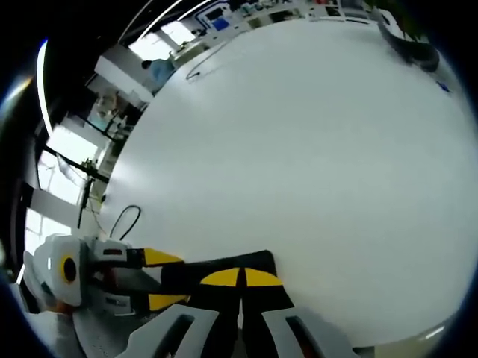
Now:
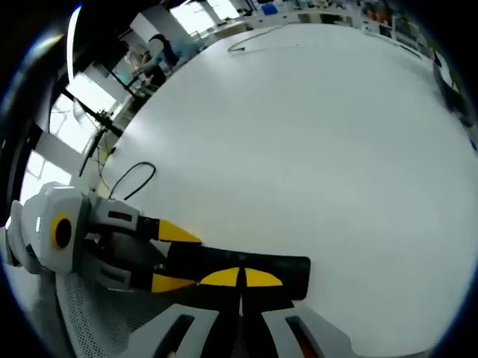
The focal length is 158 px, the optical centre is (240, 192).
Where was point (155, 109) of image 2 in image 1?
[134, 150]
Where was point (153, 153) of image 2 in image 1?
[138, 192]
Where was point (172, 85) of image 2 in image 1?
[145, 123]
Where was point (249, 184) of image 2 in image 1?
[217, 201]
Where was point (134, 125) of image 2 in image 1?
[117, 170]
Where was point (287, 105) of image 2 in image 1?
[240, 118]
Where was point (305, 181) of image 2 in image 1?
[263, 185]
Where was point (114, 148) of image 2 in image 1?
[104, 196]
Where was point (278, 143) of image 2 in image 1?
[236, 157]
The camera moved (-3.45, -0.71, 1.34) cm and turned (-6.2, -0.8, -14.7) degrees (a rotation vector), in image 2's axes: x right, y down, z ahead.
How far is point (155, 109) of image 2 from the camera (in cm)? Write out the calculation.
Same point in image 1: (134, 150)
Lens distortion: too large to triangulate
Depth by eye ≈ 45.1 cm
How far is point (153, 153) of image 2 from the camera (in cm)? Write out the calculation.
Same point in image 1: (138, 192)
Lens distortion: too large to triangulate
Depth by eye ≈ 30.3 cm
